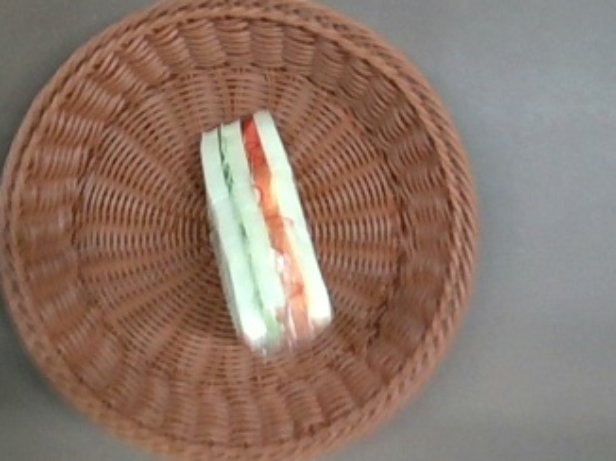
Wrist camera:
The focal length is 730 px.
The camera sees point (x=82, y=401) at a depth of 445 mm.
Checking point (x=365, y=204) against the sandwich @ (x=267, y=235), the one with less depth is the sandwich @ (x=267, y=235).
The range from the camera to the basket @ (x=91, y=246) is 474 mm.
Measured from the camera, point (x=65, y=146) is 452 mm away.
Point (x=148, y=320) appears at a camera distance of 483 mm.
The distance from the basket @ (x=91, y=246) to the sandwich @ (x=267, y=235) is 139 mm.
